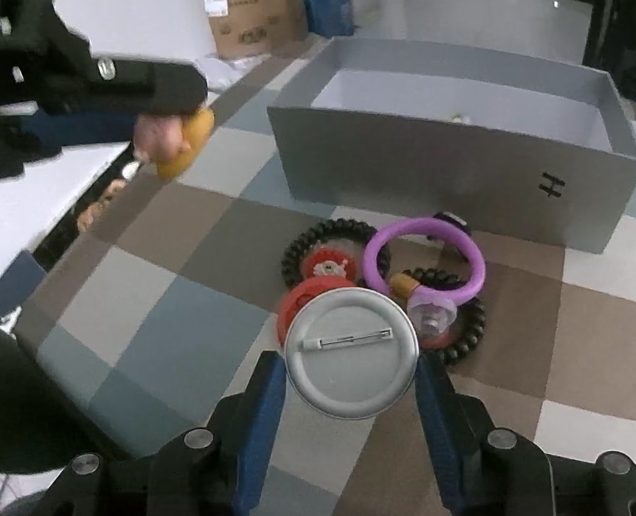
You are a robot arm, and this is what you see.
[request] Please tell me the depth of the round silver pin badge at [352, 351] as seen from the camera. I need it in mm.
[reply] The camera is separated from the round silver pin badge at [352, 351] by 118 mm.
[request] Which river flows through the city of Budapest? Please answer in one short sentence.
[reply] The Danube flows through Budapest.
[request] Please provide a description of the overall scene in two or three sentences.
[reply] A table covered with a checked cloth in brown, white and blue-grey holds an open grey box and a small pile of objects, including a purple ring, dark coiled bands and a round badge with a pin. Black and blue gripper fingers are positioned at the badge, while another gripper at the upper left holds a small yellow and pink object. A cardboard box is visible in the background.
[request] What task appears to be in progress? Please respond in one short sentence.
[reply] Robotic grippers appear to be picking up small items from a table, possibly to place them in the open box.
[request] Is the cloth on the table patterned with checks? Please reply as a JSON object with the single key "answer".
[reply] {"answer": "yes"}
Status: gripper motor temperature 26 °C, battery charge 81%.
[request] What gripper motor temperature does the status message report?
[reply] 26 °C.
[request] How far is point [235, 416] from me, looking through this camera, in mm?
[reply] Along the camera's viewing axis, point [235, 416] is 86 mm out.
